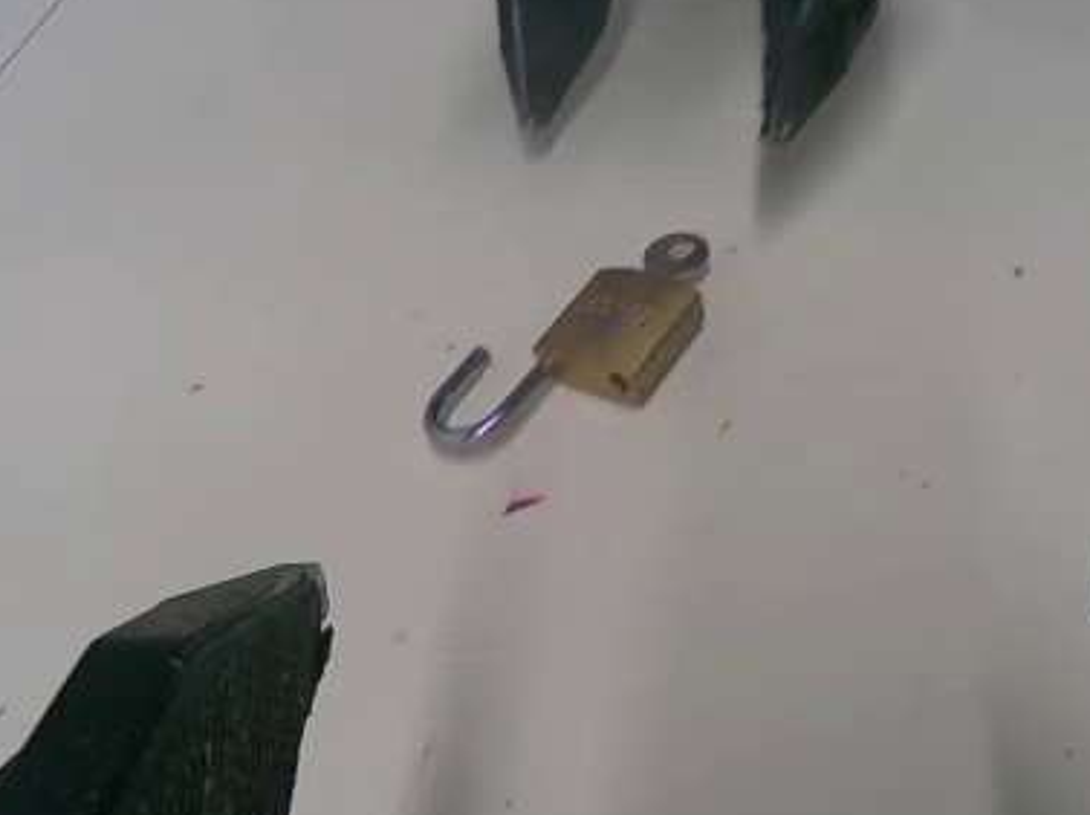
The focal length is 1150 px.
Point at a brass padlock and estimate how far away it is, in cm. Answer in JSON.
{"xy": [631, 322], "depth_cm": 20.5}
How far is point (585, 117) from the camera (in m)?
0.247
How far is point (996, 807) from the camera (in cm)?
14.7
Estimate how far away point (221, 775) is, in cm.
7.8
